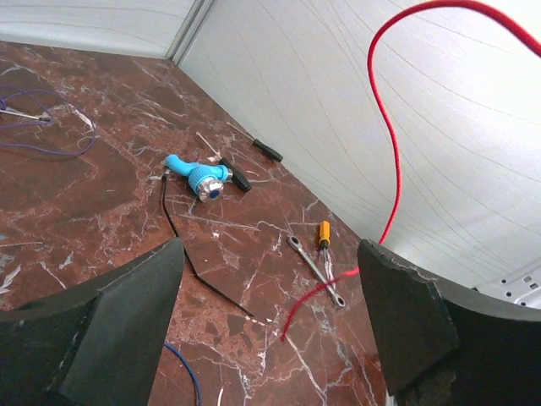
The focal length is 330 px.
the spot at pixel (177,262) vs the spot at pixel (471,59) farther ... spot at pixel (471,59)
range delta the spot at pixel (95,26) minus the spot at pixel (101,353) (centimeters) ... 49.6
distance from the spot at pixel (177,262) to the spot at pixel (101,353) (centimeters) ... 6.2
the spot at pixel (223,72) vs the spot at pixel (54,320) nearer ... spot at pixel (54,320)
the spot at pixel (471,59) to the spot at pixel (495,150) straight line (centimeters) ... 18.5
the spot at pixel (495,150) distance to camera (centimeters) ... 65.7
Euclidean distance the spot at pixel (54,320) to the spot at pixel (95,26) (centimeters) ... 66.9
